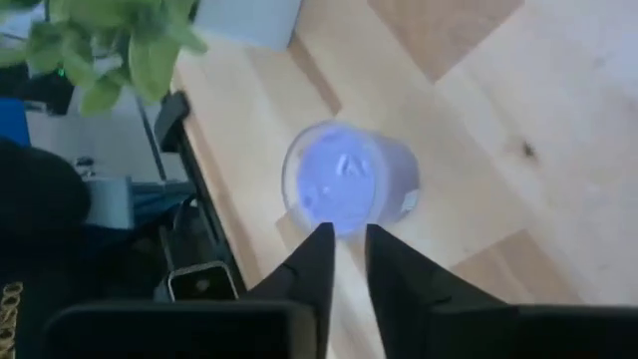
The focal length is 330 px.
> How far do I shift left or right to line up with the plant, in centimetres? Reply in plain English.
7.5 centimetres to the left.
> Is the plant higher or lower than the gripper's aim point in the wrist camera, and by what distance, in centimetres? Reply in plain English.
I'd say 6.4 centimetres up.
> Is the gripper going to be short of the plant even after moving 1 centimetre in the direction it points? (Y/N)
Y
